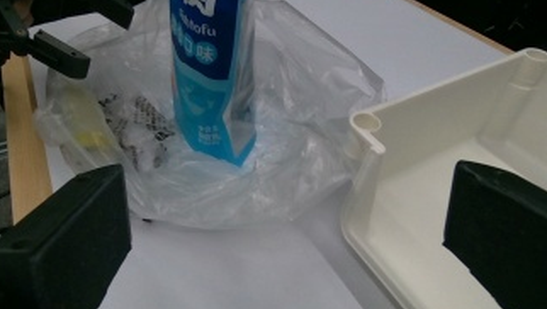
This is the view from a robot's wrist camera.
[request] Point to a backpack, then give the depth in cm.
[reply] no backpack in this image
[request] Compute the depth of point (282, 162) in camera coordinates.
[reply] 21.0 cm
[request] camera to point (343, 19) distance pls
[reply] 50.3 cm
[request] Work out which of the pouch at (209, 51) and point (471, 247) is closer to the camera.
[reply] point (471, 247)
